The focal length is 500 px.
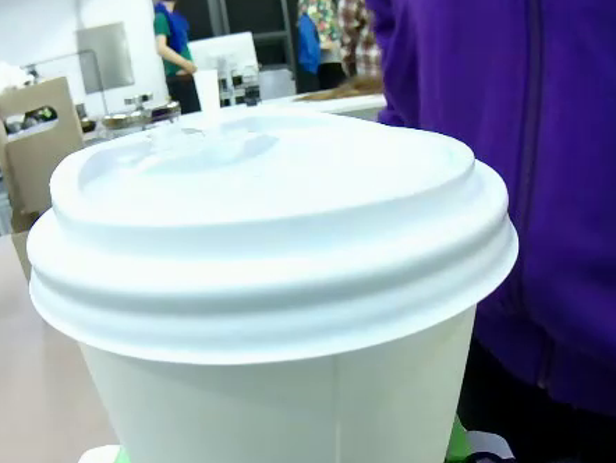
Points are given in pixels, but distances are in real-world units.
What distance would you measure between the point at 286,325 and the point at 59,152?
51.1 cm

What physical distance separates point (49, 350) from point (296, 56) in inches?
252.26

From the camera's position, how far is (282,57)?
6511 millimetres

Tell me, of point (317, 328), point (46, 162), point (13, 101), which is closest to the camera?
point (317, 328)

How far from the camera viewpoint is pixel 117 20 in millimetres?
5598

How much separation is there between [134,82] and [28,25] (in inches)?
61.35

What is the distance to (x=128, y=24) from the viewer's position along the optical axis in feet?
18.603

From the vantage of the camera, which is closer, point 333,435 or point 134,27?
point 333,435

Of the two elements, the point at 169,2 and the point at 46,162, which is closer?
the point at 46,162

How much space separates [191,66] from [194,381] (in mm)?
4325

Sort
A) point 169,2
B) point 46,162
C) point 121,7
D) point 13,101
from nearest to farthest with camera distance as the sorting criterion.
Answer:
point 13,101, point 46,162, point 169,2, point 121,7

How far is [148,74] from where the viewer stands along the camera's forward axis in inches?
232.71

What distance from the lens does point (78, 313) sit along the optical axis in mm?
67

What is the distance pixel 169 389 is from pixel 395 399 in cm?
3.4

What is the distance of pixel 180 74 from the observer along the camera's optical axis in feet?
13.544

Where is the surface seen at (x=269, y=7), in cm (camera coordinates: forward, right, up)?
(626.2, -45.8, 296.1)

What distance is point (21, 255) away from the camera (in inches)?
16.60

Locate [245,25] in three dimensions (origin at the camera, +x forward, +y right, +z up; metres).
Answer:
(6.215, -0.762, 2.684)

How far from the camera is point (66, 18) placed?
17.462 ft

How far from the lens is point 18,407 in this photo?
0.314 meters

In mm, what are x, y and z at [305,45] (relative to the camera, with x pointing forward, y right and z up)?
(4413, 2, 1691)

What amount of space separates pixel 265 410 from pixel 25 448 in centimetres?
29.4
